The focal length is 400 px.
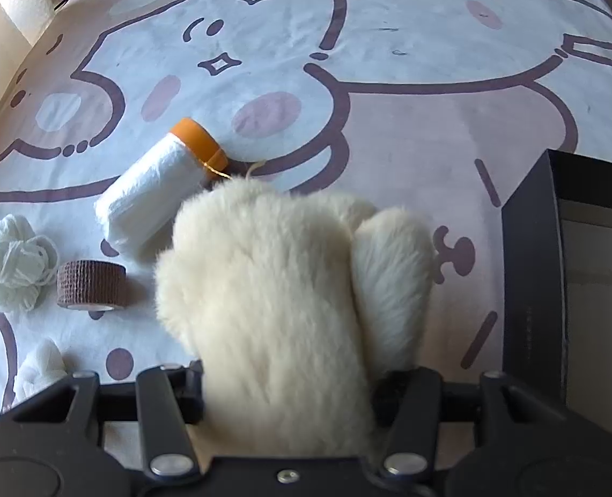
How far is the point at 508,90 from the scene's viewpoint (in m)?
0.270

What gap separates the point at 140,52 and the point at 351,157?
23.5cm

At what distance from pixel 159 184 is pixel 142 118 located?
10.5 centimetres

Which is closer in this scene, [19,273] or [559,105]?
[19,273]

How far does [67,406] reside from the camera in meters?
0.076

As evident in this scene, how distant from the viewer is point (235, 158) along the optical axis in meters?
0.264

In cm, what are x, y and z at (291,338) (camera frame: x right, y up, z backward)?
(-0.3, -2.1, -9.2)

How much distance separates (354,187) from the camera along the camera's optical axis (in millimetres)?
248

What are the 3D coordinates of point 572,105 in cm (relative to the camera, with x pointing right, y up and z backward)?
(22.2, 11.8, -26.1)

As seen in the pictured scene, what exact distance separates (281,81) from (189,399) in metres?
0.257

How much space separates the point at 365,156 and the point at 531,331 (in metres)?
0.150

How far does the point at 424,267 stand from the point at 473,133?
193mm

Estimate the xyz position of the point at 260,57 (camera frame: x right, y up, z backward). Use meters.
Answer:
(-0.036, 0.157, -0.300)

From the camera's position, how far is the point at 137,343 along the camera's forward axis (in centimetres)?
22.4

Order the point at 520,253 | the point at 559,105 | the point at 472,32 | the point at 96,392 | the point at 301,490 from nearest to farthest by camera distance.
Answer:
the point at 301,490
the point at 96,392
the point at 520,253
the point at 559,105
the point at 472,32

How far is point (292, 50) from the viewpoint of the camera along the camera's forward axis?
300mm

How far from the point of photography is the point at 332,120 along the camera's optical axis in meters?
0.268

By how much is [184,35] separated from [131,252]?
225mm

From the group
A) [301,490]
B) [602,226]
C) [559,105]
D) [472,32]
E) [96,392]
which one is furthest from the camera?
[472,32]

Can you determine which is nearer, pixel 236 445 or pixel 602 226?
pixel 236 445

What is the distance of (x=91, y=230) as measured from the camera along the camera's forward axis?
0.257 m

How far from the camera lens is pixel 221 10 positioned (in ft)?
1.093
